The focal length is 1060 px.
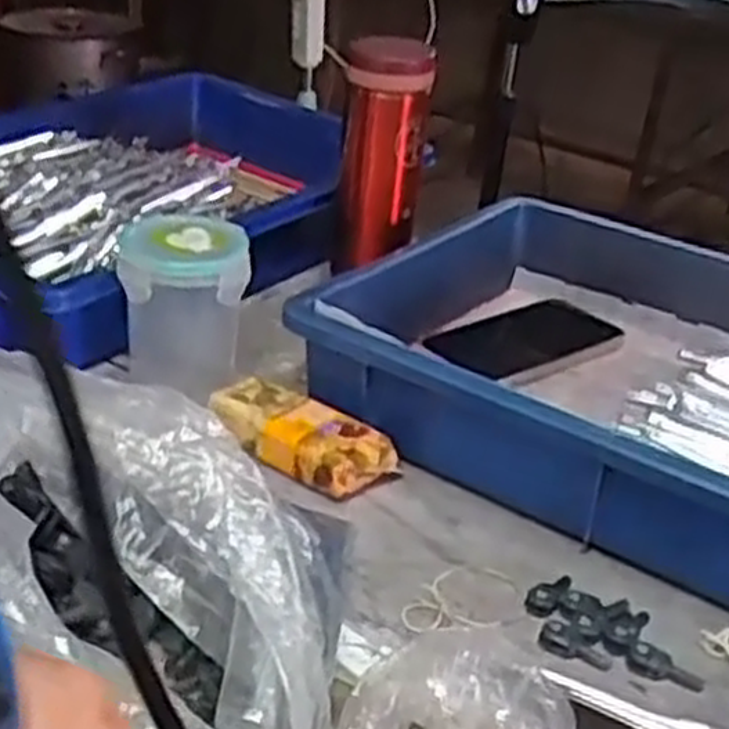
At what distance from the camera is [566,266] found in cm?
79.2

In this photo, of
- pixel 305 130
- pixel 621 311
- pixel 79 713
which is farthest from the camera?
pixel 305 130

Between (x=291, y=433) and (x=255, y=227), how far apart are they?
21.3 centimetres

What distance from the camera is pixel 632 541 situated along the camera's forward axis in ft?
1.78

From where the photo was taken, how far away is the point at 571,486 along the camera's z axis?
54.7cm

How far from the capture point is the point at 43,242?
0.67 m

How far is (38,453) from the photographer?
0.47 metres

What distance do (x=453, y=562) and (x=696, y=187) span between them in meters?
1.94

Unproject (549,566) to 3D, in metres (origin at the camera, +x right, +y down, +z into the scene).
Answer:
(0.096, 0.104, 0.548)

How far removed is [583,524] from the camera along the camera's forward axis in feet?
1.82

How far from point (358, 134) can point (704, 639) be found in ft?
1.37

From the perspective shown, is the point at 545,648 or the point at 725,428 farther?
the point at 725,428

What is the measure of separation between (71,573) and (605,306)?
45.5cm

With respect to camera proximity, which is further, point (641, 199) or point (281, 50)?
point (281, 50)

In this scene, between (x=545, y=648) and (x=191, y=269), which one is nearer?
(x=545, y=648)

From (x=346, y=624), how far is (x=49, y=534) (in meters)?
0.15

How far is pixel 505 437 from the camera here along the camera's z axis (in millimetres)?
561

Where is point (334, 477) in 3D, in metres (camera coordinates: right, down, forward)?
(-0.017, 0.061, 0.572)

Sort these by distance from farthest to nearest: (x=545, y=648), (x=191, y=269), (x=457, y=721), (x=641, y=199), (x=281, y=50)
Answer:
1. (x=281, y=50)
2. (x=641, y=199)
3. (x=191, y=269)
4. (x=545, y=648)
5. (x=457, y=721)

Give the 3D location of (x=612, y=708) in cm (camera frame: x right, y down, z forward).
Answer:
(10.8, 15.0, 45.9)

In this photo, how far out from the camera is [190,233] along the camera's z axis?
0.63m

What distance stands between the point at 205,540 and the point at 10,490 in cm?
13.4

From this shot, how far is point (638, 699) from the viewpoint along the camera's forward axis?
46.8 cm
